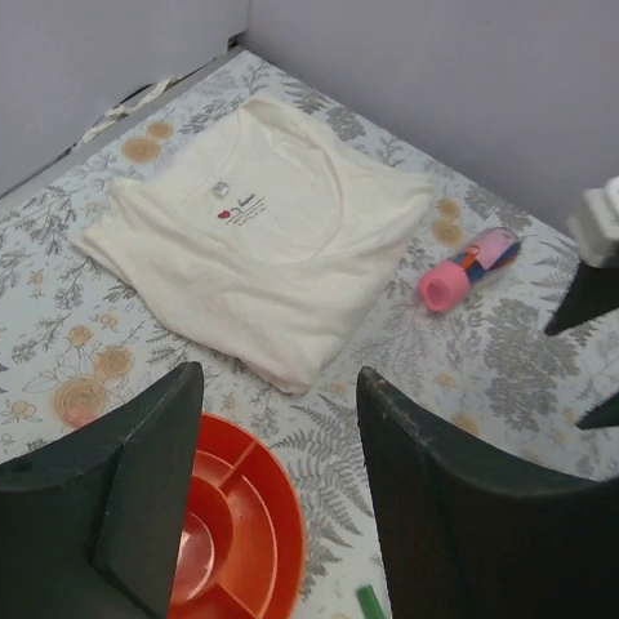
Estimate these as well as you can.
Do we move right or left to line up with the green-capped marker?

Right.

If I'm looking through this camera, how far away is the green-capped marker?

0.362 m.

